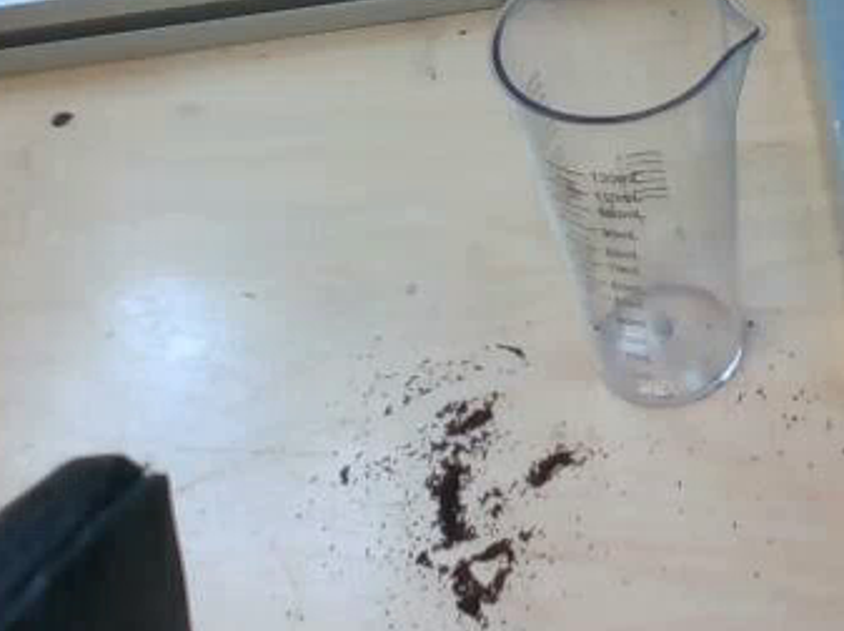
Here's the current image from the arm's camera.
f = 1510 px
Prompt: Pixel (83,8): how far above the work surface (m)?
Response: Measured up from the work surface, pixel (83,8) is at 0.023 m.

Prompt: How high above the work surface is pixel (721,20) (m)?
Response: Measured up from the work surface, pixel (721,20) is at 0.106 m.

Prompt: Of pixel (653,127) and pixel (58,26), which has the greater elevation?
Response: Of pixel (653,127) and pixel (58,26), pixel (653,127) is higher.

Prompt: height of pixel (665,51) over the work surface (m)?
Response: Pixel (665,51) is 0.088 m above the work surface.

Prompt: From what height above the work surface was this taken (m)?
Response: The lens's height over the work surface is 0.322 m.

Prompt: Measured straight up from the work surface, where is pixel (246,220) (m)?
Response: Relative to the work surface, the height of pixel (246,220) is 0.000 m.

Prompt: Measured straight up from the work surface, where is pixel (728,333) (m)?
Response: Measured up from the work surface, pixel (728,333) is at 0.017 m.

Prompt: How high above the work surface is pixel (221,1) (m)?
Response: Measured up from the work surface, pixel (221,1) is at 0.017 m.

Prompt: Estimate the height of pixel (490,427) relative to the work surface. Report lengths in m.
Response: Relative to the work surface, the height of pixel (490,427) is 0.000 m.

